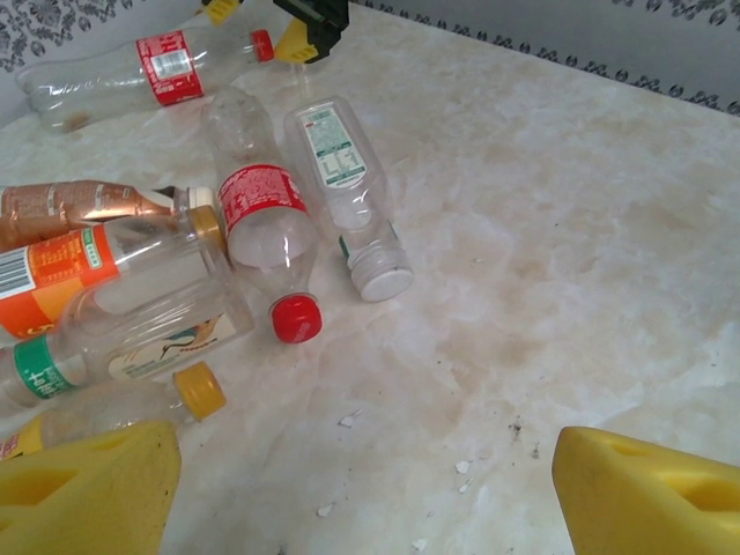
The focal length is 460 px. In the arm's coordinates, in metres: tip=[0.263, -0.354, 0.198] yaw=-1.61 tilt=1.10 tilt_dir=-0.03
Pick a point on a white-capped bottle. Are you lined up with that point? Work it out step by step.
White-capped bottle: at (338, 164)
Spot straight below the gripper: (373, 552)
Gap right in the image ≈ -0.022 m
Gap up in the image ≈ 0.233 m
Image right, in the arm's axes = (cos(yaw), sin(yaw)) = (cos(-1.61), sin(-1.61)) = (-0.039, -0.999)
Image up, in the arm's axes = (-sin(yaw), cos(yaw)) = (0.999, -0.039)
Move = gap right × image right + gap up × image up = -0.022 × (-0.039, -0.999) + 0.233 × (0.999, -0.039) = (0.234, 0.013) m
Target = tip + move = (0.263, -0.354) + (0.234, 0.013) = (0.497, -0.341) m
Length of the move = √(0.234² + 0.013²) = 0.234 m
Lined up (within 0.02 m)? 0.234 ≥ 0.02, so no
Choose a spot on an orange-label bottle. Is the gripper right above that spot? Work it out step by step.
Orange-label bottle: at (42, 274)
Spot straight below the gripper: (373, 552)
Gap right in the image ≈ -0.208 m
Gap up in the image ≈ 0.144 m
Image right, in the arm's axes = (cos(yaw), sin(yaw)) = (cos(-1.61), sin(-1.61)) = (-0.039, -0.999)
Image up, in the arm's axes = (-sin(yaw), cos(yaw)) = (0.999, -0.039)
Move = gap right × image right + gap up × image up = -0.208 × (-0.039, -0.999) + 0.144 × (0.999, -0.039) = (0.152, 0.202) m
Target = tip + move = (0.263, -0.354) + (0.152, 0.202) = (0.415, -0.152) m
Length of the move = √(0.152² + 0.202²) = 0.253 m
Lined up (within 0.02 m)? 0.253 ≥ 0.02, so no
